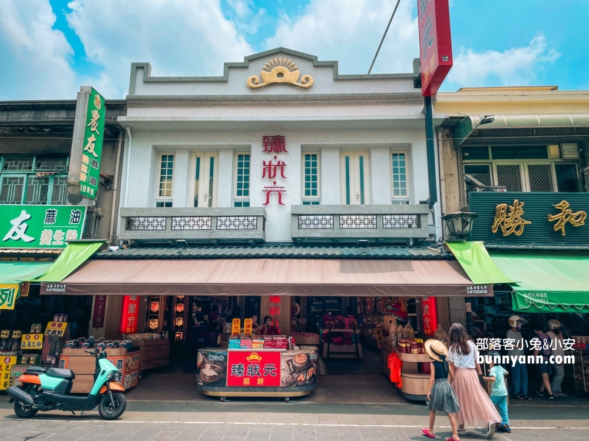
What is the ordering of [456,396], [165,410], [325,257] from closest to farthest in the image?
[456,396]
[165,410]
[325,257]

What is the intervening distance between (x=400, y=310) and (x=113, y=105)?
11.5 meters

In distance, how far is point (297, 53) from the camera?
40.7 ft

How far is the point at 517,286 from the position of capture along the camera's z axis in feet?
27.4

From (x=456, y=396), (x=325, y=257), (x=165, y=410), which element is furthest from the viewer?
(x=325, y=257)

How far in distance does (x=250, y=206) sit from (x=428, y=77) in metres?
6.17

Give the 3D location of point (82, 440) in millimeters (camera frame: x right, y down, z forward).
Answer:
(-3475, 3610, 6344)

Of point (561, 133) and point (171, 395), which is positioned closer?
point (171, 395)

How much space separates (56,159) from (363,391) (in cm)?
1165

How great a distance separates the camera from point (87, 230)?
11.3 m

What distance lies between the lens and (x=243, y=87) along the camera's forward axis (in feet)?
40.7

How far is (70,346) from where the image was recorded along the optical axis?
9625 millimetres

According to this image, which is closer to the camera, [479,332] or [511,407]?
[511,407]

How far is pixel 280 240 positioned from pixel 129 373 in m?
5.27

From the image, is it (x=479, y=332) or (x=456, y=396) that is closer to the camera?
(x=456, y=396)

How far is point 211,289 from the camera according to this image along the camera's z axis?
848 centimetres

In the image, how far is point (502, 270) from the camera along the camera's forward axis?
9195mm

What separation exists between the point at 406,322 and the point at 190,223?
7380 mm

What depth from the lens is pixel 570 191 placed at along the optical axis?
12250 mm

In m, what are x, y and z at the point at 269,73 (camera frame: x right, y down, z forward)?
(-0.80, -4.70, 12.34)

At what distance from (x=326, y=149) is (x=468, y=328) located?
6.68 metres

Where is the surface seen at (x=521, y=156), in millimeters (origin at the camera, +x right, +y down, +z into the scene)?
(7276, -2067, 12422)

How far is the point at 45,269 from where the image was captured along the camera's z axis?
9922 mm
